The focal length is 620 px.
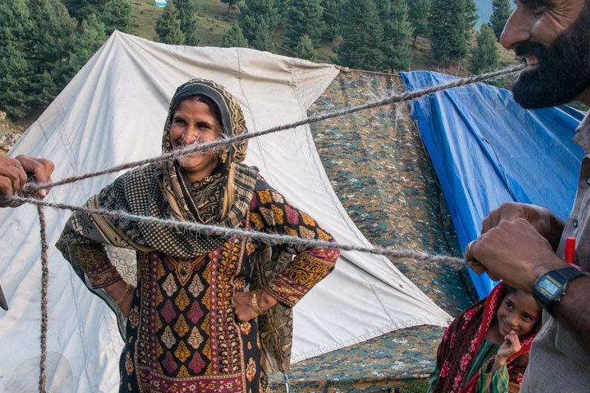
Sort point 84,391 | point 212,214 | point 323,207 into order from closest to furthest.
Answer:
point 212,214 < point 84,391 < point 323,207

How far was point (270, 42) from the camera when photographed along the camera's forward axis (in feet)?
87.2

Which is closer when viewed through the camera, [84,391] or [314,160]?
[84,391]

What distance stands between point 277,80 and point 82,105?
1.81 meters

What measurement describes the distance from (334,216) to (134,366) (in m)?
3.11

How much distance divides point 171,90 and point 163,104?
133 mm

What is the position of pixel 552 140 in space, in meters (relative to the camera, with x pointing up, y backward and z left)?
(0.51, -5.63, -2.25)

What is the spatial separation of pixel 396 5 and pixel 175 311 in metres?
27.5

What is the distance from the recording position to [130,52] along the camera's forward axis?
16.6 ft

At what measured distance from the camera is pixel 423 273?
485 cm

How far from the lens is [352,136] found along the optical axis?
571cm

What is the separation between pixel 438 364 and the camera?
2.21 metres

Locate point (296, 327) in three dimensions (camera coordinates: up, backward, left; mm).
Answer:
(-824, -3957, -4)

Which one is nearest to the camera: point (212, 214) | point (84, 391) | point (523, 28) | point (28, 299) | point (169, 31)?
point (523, 28)

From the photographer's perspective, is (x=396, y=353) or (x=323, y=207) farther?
(x=323, y=207)

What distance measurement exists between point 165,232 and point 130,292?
45cm

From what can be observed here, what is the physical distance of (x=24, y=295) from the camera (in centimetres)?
400

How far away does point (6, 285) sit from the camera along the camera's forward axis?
13.5 ft

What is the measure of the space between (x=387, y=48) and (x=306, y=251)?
25643 mm

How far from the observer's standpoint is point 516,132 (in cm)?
578

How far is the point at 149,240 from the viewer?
6.70 feet

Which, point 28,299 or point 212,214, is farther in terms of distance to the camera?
point 28,299

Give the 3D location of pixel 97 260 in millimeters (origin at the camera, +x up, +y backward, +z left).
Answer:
(-237, -2275, 740)
